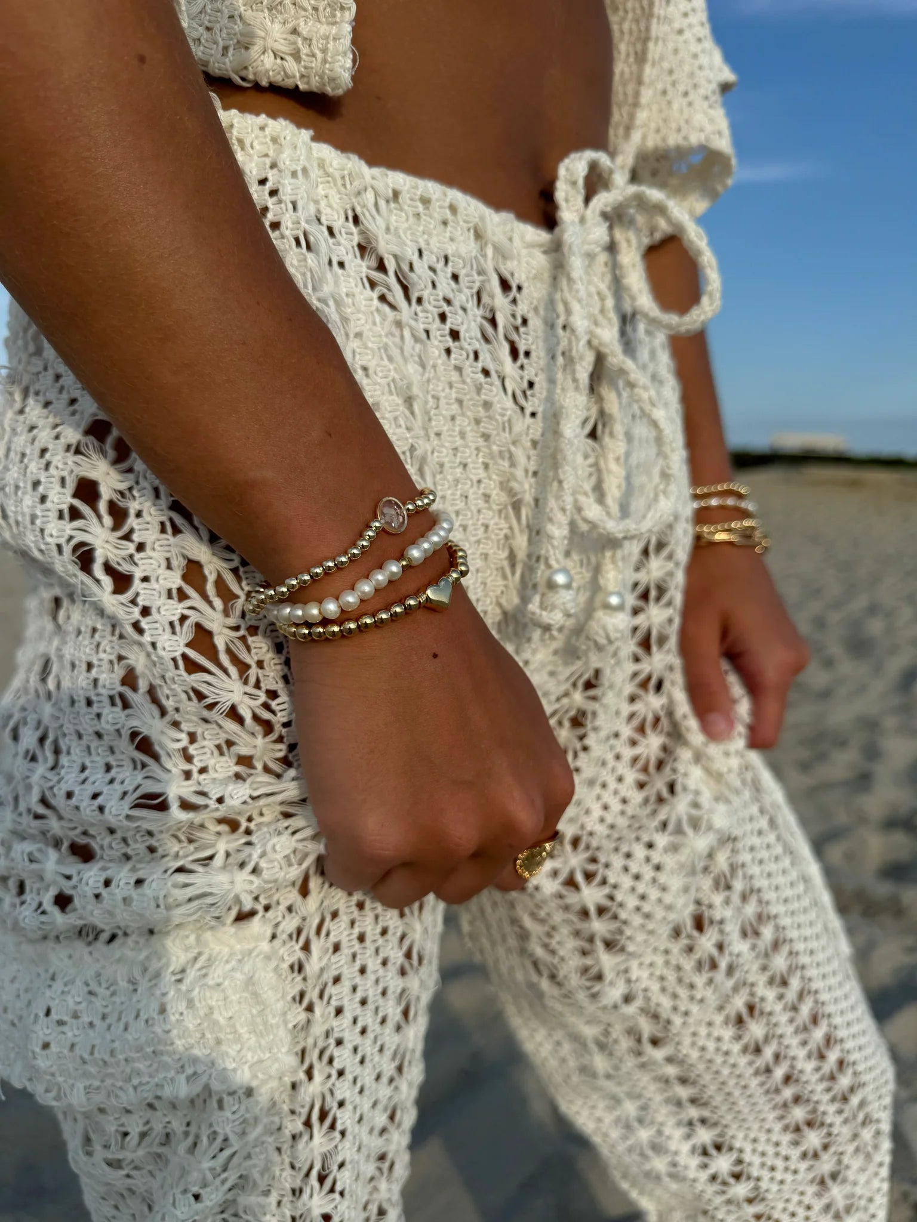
- nearest to cam (the white pearl bracelet near column 365, row 583|the crochet tie string): The white pearl bracelet
- approx. length of the white pearl bracelet near column 365, row 583: 6.2 centimeters
